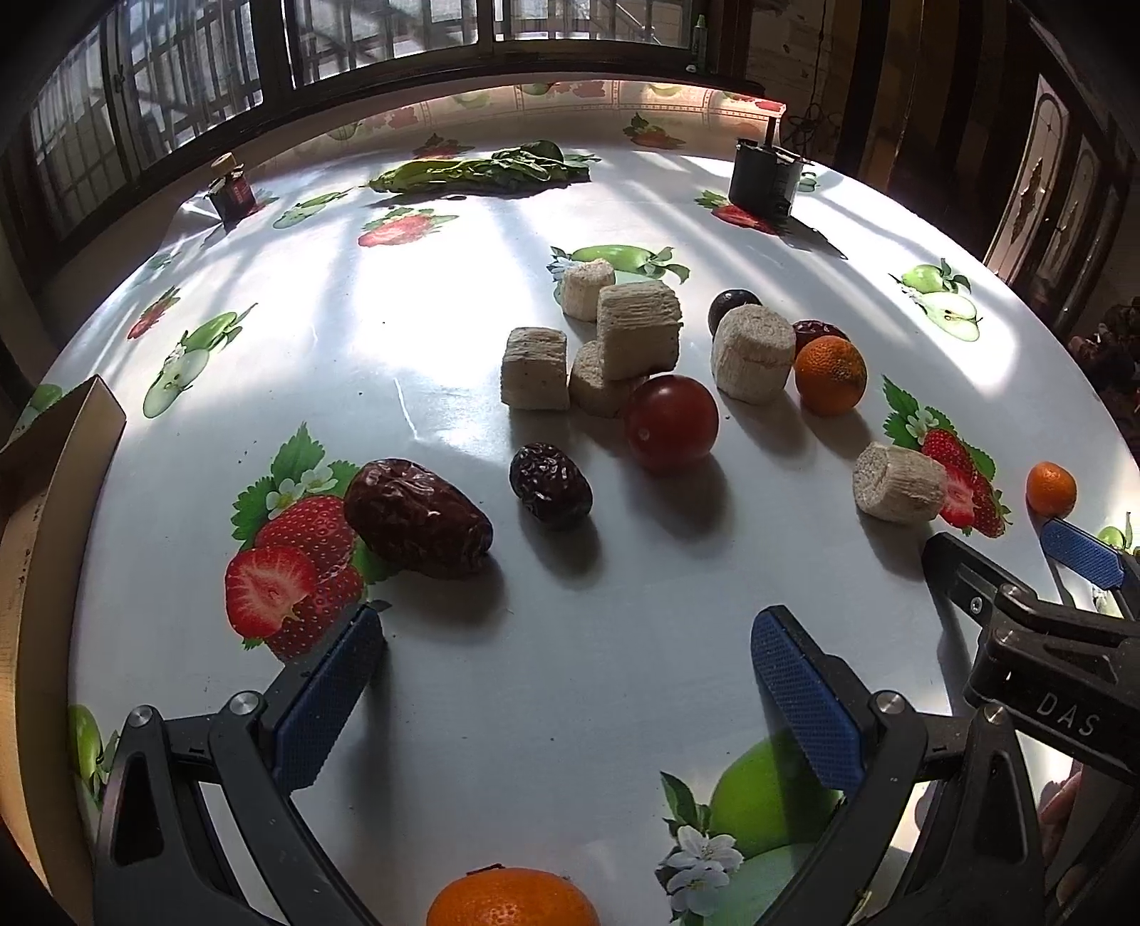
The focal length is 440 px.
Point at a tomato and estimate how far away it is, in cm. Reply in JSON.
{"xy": [670, 413], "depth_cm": 12.2}
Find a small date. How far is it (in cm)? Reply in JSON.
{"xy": [548, 484], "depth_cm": 11.9}
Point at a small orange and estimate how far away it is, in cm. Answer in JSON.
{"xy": [828, 367], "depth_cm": 13.9}
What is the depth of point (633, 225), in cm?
25.4
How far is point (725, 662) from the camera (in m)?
0.105
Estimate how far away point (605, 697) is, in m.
0.101
